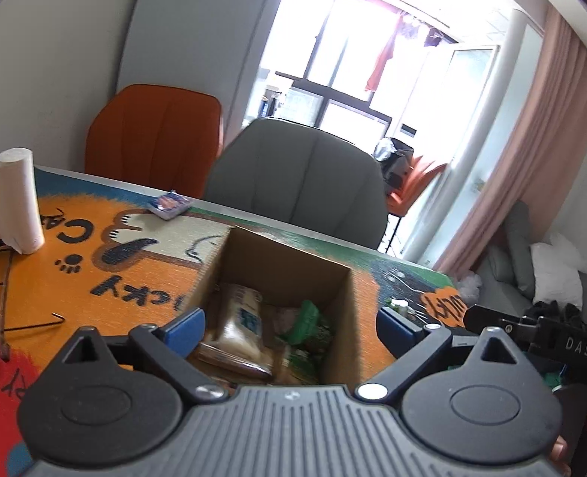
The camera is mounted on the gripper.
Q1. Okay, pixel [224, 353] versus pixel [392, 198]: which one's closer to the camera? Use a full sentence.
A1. When pixel [224, 353] and pixel [392, 198] are compared by distance to the camera, the closer is pixel [224, 353].

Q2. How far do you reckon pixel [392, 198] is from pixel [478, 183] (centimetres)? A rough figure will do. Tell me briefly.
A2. distance from pixel [392, 198] to pixel [478, 183] is roughly 67 centimeters

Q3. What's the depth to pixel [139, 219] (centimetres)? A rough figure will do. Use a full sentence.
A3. Relative to the camera, pixel [139, 219] sits at a depth of 43 centimeters.

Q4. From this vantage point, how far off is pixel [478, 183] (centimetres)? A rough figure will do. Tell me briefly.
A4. The camera is separated from pixel [478, 183] by 165 centimeters.

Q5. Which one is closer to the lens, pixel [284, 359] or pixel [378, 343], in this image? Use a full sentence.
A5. Of pixel [378, 343] and pixel [284, 359], the one nearer the lens is pixel [284, 359].

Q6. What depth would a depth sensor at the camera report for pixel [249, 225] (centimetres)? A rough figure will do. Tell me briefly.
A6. From the lens, pixel [249, 225] is about 52 centimeters away.

